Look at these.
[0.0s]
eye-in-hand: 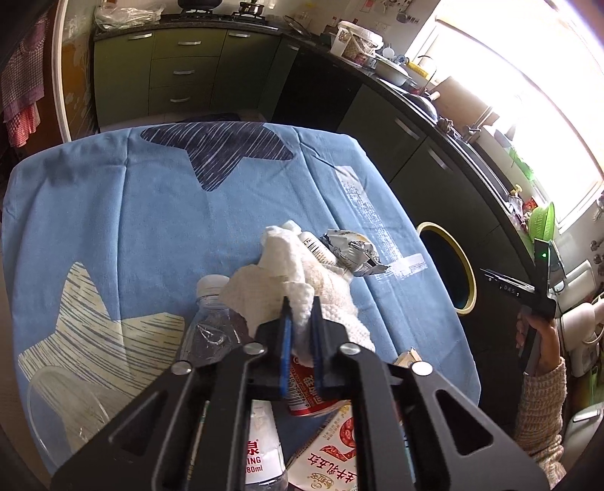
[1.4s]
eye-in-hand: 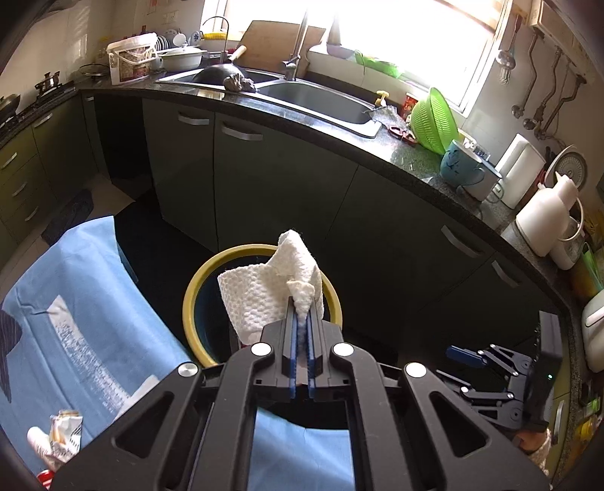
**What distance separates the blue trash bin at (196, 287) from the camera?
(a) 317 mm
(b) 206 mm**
a

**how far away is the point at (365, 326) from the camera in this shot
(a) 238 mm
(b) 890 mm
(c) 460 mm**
b

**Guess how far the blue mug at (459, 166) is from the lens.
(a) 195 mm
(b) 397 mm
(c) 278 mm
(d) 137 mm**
b

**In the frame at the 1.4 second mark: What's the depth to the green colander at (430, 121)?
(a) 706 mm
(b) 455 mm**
b

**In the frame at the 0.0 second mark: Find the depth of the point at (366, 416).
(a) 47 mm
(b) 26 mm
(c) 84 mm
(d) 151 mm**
a

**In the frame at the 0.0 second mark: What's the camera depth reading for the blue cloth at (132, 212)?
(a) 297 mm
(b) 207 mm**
b

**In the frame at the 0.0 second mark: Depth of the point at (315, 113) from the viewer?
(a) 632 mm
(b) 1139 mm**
b

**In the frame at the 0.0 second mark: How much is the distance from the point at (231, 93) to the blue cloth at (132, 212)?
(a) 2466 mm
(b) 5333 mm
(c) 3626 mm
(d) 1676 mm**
d

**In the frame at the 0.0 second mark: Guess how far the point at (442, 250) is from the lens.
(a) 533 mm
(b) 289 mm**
a

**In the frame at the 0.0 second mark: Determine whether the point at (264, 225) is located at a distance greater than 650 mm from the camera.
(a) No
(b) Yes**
a

